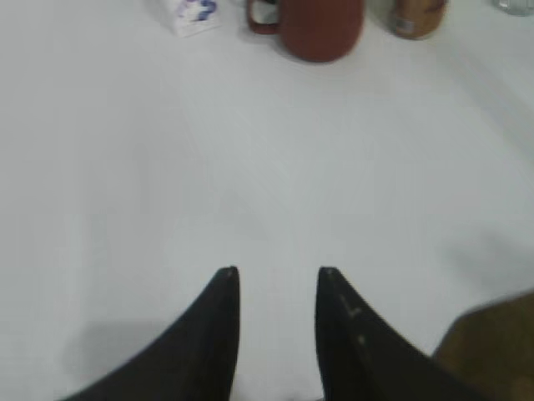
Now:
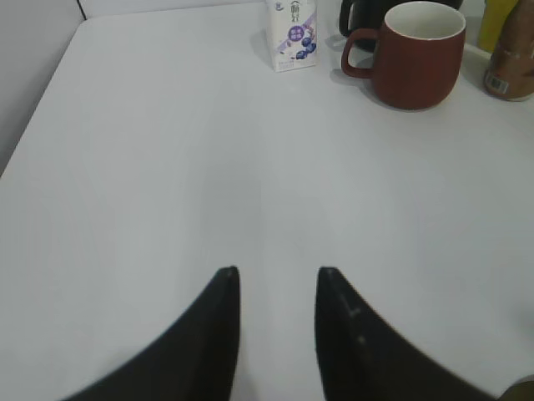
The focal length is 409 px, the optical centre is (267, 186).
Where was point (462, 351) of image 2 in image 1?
[404, 296]
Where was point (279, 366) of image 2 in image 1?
hidden
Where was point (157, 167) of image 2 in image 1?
[62, 164]
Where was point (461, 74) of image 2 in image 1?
[368, 18]
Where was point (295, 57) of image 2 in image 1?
[197, 19]
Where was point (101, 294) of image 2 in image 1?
[23, 318]
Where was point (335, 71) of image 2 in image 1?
[241, 29]
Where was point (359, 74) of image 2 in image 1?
[266, 30]
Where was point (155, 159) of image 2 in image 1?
[58, 156]
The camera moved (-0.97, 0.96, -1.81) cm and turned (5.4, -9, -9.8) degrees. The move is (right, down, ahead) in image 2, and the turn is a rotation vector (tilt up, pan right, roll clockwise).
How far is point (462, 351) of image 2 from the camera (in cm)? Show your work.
Match in image 1: (404, 296)
Lens distortion: small
Corrected for the turn = (404, 296) rotated by (-5.4, 9, 9.8) degrees = (459, 378)
Parallax in y = 378 - 351 = 27 px
Pixels from centre = 378 - 186 = 192 px
Depth = (focal length * move down - pixels from centre * move ahead) / parallax = (409 * 0.96 - 192 * (-1.81)) / 27 = (392.64 - (-347.52)) / 27 = 740.16 / 27 = 27.4 cm
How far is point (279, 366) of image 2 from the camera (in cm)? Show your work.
Match in image 1: hidden, so can't triangulate
Depth by eye: about 27.7 cm
